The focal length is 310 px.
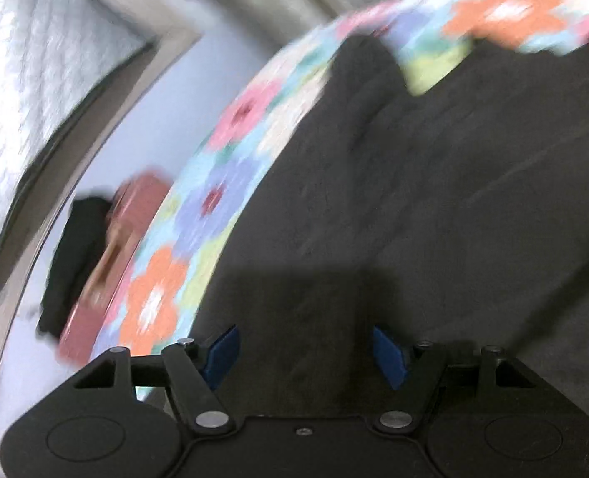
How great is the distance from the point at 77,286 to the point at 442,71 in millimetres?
643

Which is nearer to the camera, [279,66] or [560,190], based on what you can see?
[560,190]

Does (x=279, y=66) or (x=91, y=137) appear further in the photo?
(x=91, y=137)

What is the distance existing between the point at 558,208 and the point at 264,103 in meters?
0.44

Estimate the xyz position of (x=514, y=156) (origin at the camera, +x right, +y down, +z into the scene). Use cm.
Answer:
(12.8, -5.1, 14.4)

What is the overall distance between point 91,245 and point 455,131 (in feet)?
1.93

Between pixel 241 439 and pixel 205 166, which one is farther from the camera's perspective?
pixel 205 166

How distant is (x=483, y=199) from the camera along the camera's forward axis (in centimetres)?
14.9

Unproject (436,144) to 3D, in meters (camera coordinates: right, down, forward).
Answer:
(0.096, -0.066, 0.189)

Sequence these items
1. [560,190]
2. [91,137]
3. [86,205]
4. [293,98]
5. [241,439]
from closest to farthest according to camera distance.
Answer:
[241,439], [560,190], [293,98], [86,205], [91,137]

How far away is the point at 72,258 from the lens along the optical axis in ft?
1.61

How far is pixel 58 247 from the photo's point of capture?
1.846ft

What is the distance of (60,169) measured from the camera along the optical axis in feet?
2.09

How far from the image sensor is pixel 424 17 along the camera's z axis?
1.041ft

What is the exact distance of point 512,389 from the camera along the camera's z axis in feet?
0.18

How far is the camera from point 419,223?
0.17 metres

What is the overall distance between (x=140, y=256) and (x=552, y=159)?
526mm

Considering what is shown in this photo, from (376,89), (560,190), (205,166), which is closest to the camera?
(560,190)

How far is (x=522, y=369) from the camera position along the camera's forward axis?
64 millimetres

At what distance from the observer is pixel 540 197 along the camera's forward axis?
123mm

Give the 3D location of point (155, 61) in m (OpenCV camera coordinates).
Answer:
(-0.433, -0.559, 0.781)

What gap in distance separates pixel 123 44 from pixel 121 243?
2.047 ft

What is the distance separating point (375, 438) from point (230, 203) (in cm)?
32.6
